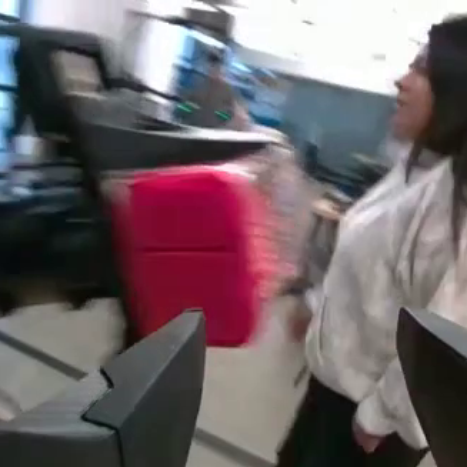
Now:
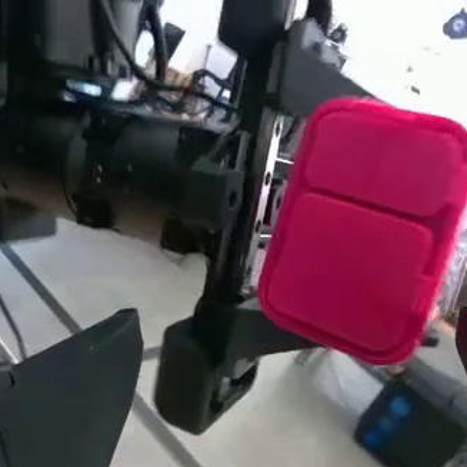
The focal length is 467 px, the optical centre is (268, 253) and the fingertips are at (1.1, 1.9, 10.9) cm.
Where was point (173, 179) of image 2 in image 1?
[52, 256]
